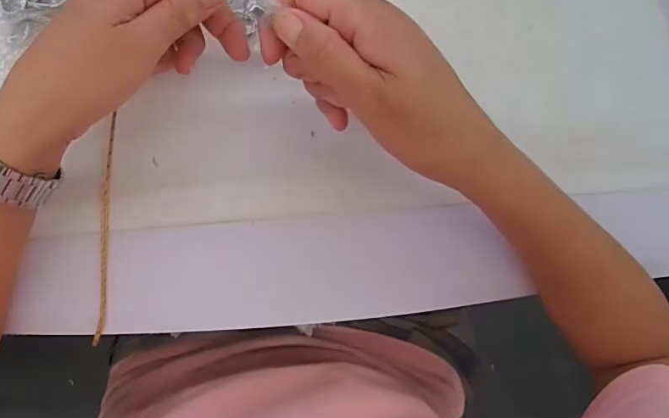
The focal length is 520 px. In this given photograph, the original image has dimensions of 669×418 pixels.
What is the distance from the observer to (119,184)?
0.324 m

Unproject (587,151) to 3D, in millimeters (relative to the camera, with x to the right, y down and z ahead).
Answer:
(212, -47, 390)

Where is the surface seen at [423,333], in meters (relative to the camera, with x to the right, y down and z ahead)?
(0.092, 0.119, 0.504)

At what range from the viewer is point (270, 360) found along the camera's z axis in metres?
0.452

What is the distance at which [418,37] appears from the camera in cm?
25.4

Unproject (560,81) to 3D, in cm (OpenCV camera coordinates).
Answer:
(19.3, -10.2, 39.2)

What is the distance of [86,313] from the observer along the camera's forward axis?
1.014ft

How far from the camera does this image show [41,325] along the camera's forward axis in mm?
304

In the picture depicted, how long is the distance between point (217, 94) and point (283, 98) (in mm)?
45

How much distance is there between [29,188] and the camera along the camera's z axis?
0.239 meters

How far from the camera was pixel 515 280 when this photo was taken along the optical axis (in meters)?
0.366

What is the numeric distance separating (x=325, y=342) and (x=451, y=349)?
0.463 feet

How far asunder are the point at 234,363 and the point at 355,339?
0.114m

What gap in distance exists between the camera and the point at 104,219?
0.316m

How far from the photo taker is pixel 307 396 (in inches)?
13.03
